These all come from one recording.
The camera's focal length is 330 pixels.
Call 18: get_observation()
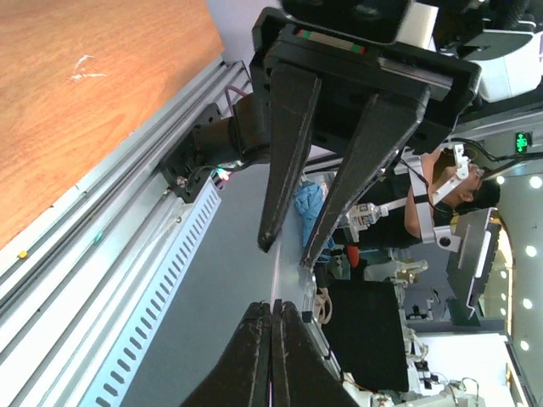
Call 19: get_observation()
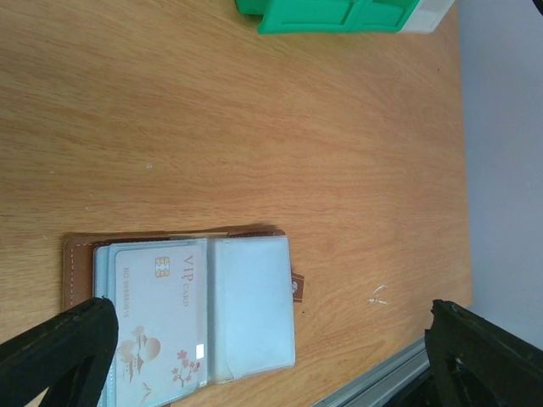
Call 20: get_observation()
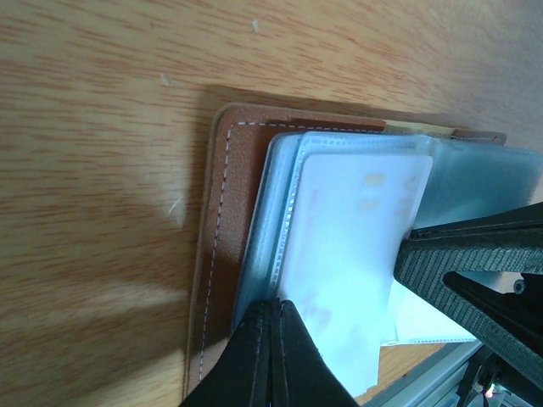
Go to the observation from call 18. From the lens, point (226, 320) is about 48.2 centimeters away.
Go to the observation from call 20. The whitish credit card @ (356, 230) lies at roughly 10.1 centimeters from the camera.
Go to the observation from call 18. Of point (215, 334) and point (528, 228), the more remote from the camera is point (528, 228).
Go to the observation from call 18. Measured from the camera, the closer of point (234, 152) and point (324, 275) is point (234, 152).
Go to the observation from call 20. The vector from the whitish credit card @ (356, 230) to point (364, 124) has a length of 3.2 centimeters.
